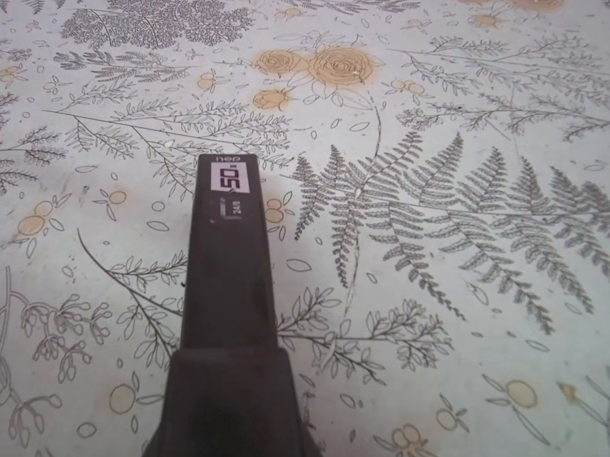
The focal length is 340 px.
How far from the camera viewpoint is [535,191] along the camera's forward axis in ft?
0.603

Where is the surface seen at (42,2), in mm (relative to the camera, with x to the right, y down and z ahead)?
(-236, -193, 261)

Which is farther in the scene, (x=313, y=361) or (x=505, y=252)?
(x=505, y=252)

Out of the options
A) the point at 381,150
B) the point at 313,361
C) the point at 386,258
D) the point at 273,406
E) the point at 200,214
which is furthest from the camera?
the point at 381,150

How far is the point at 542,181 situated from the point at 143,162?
0.197m

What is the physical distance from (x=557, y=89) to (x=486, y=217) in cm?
11.3

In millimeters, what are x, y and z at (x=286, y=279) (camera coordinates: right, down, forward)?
(-9, 20, 141)

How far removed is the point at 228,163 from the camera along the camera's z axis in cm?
12.4

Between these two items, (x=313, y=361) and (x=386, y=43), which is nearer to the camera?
(x=313, y=361)

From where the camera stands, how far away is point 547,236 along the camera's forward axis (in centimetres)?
16.9

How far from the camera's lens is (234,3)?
27.5 cm

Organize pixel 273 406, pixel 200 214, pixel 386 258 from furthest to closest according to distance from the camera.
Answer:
pixel 386 258, pixel 200 214, pixel 273 406

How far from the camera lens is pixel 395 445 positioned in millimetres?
114

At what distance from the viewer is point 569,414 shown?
0.420ft

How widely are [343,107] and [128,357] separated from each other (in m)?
0.170

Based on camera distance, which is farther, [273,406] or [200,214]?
[200,214]

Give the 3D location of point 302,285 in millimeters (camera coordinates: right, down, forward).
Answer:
(-3, 22, 140)

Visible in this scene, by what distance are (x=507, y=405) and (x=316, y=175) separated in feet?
0.364

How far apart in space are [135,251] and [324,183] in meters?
0.096

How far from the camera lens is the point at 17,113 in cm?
18.0

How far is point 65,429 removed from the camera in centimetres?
9.8

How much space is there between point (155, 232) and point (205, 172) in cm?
4.8

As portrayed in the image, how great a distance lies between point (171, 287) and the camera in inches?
5.18
